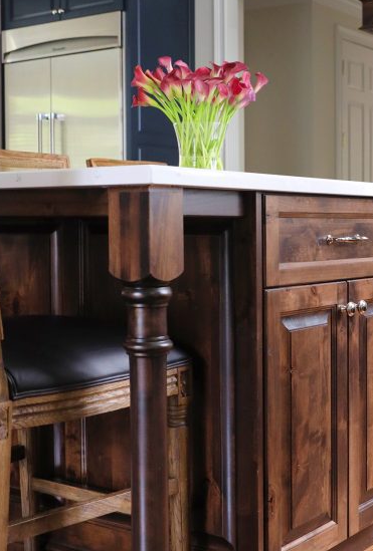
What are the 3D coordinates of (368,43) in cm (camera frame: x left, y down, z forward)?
(-156, -199, 734)

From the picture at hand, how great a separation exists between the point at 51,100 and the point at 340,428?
410 centimetres

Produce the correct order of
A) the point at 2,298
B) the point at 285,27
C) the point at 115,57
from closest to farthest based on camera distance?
the point at 2,298 < the point at 115,57 < the point at 285,27

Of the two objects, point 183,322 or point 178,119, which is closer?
point 183,322

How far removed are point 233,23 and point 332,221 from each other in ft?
13.2

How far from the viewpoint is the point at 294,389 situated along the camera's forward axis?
5.39 feet

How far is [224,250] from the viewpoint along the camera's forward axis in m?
1.57

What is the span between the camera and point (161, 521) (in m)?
1.38

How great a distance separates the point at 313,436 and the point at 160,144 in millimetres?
3767

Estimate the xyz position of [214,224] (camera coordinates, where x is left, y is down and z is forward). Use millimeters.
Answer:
(-51, -92, 1572)

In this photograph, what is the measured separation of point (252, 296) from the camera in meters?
1.54

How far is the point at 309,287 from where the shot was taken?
5.50 feet

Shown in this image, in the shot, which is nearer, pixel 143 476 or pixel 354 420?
pixel 143 476

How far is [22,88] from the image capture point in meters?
5.63

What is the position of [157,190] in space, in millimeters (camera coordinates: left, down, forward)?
(43, -128, 1307)

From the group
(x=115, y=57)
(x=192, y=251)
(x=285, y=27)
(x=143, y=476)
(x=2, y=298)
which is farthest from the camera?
(x=285, y=27)

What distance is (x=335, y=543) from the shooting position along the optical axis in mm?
1796

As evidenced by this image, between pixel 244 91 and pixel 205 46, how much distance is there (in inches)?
148

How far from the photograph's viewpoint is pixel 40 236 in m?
1.85

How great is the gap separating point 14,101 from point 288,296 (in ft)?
14.5

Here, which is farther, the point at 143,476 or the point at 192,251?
the point at 192,251

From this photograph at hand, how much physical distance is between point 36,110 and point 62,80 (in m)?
0.29

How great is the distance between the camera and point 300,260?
5.44 ft
